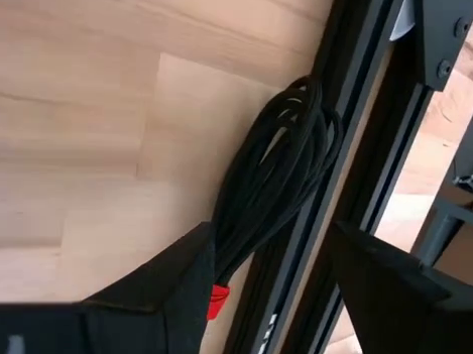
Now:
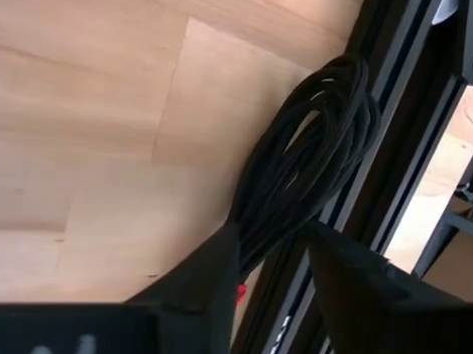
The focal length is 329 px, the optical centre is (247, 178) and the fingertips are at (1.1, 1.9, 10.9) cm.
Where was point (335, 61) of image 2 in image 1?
[299, 80]
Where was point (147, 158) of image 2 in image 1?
[132, 177]
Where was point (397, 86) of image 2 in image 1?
[361, 98]
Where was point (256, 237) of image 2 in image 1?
[236, 241]
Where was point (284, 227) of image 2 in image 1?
[261, 231]
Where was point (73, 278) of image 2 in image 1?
[70, 287]
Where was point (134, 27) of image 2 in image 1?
[112, 66]
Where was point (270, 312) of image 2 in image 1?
[258, 311]
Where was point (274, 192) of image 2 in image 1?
[253, 200]
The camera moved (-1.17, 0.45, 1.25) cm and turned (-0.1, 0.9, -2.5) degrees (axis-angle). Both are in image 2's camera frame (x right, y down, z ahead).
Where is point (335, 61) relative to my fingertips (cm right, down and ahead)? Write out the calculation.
Match in image 1: (299, 80)
Lens distortion: small
Corrected for the turn = (299, 80) rotated by (0.1, -0.9, 2.5) degrees = (298, 82)
Disparity in x = 298 - 335 = -37 px
Pixels from centre = 298 - 247 = 51 px
Depth = (focal length · move right - pixels from centre · move ahead) / disparity = (329 · (-1.17) - 51 · 1.25) / (-37) = (-384.93 - 63.75) / (-37) = -448.68 / (-37) = 12.1 cm
Right of the camera = (x - centre x) · depth / focal length = (335 - 247) · 12.1 / 329 = 3.2 cm
Down from the camera = (y - centre y) · depth / focal length = (61 - 178) · 12.1 / 329 = -4.3 cm
From the fingertips = (right, down, depth) - fingertips = (3.2, -4.3, 12.1) - (1.1, 1.9, 10.9) = (2.1, -6.2, 1.2) cm
Between the fingers? no
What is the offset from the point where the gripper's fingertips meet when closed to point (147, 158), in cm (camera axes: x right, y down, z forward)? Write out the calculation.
Match in image 1: (132, 177)
Lens distortion: small
Corrected for the turn = (132, 177) rotated by (0.1, -0.9, 2.5) degrees = (126, 171)
Disparity in x = 126 - 147 = -21 px
Pixels from centre = 126 - 247 = -121 px
Depth = (focal length · move right - pixels from centre · move ahead) / disparity = (329 · (-1.17) - (-121) · 1.25) / (-21) = (-384.93 - (-151.25)) / (-21) = -233.68 / (-21) = 11.1 cm
Right of the camera = (x - centre x) · depth / focal length = (147 - 247) · 11.1 / 329 = -3.4 cm
Down from the camera = (y - centre y) · depth / focal length = (158 - 178) · 11.1 / 329 = -0.7 cm
From the fingertips = (right, down, depth) - fingertips = (-3.4, -0.7, 11.1) - (1.1, 1.9, 10.9) = (-4.5, -2.6, 0.2) cm
Between the fingers? no
